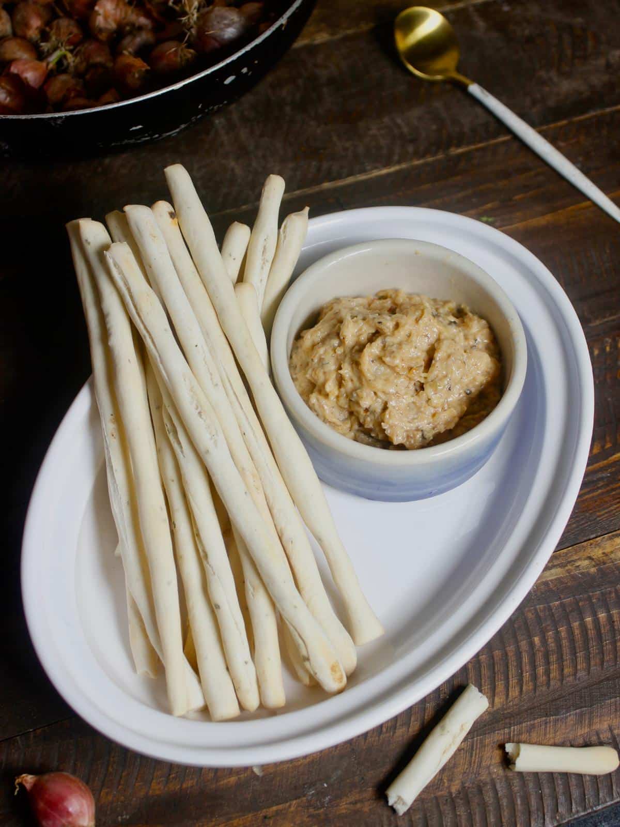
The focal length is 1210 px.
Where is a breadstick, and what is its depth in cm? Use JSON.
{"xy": [140, 467], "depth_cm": 41.1}
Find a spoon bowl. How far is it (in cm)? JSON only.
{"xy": [428, 45], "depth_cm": 58.3}
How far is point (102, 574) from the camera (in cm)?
43.4
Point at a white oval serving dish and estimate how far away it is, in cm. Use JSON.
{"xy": [377, 537], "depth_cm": 44.6}
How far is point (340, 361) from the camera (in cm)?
43.0
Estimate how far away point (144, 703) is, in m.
0.41
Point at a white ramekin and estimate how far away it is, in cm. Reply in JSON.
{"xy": [410, 279], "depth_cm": 45.9}
